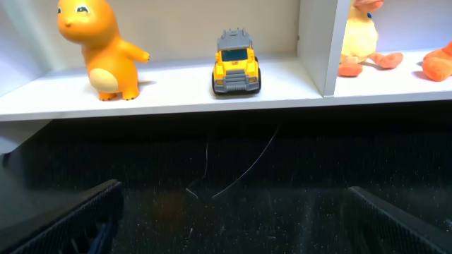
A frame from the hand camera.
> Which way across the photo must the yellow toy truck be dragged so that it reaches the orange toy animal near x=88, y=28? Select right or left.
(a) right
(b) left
b
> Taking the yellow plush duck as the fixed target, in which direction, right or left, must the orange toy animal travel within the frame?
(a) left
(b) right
b
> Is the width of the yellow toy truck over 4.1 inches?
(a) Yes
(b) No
b
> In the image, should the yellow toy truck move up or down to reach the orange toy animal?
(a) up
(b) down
a
